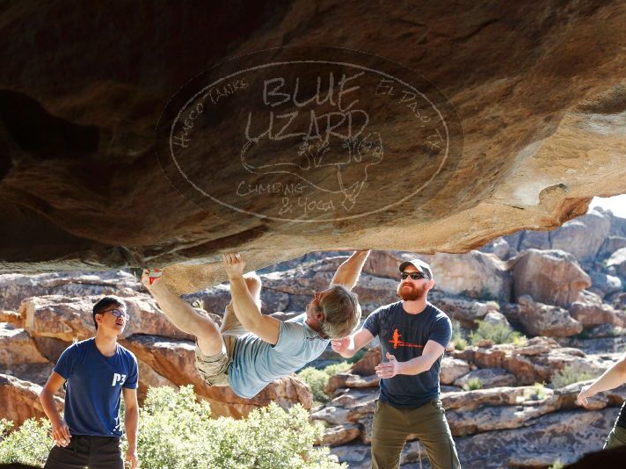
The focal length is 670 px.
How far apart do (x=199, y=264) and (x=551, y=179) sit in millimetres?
2756

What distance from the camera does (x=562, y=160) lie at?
435 centimetres

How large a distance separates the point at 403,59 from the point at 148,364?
1269cm

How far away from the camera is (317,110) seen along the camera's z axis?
269 cm

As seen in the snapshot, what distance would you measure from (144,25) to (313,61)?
622mm

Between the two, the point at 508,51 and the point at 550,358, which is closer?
the point at 508,51

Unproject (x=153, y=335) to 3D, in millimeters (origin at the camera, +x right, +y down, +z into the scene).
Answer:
(-3514, 2217, 14697)

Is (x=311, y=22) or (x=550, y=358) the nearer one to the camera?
(x=311, y=22)

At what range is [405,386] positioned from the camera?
15.3 ft

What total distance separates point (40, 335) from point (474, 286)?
20.3 m

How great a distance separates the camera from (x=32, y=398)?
11676 mm

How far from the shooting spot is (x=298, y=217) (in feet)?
10.8

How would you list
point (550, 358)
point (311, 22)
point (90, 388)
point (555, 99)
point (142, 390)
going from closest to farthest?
point (311, 22) → point (555, 99) → point (90, 388) → point (142, 390) → point (550, 358)

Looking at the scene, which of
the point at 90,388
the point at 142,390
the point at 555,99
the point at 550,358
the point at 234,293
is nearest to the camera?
the point at 555,99

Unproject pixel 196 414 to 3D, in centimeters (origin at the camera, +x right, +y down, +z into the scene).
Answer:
(-172, 265, 984)

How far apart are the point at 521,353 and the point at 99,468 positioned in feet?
60.0

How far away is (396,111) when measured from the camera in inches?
109

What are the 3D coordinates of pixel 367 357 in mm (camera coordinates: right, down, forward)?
(1660, 3706, 20194)

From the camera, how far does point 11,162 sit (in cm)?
272

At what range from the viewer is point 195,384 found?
46.6 ft

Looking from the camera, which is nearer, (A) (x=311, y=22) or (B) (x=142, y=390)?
(A) (x=311, y=22)

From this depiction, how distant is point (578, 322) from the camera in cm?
2703

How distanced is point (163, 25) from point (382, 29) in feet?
2.56
